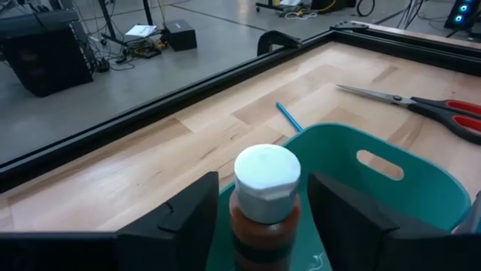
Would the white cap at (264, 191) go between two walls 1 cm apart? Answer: Nope.
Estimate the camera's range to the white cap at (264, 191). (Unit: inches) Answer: ~3.5 in.
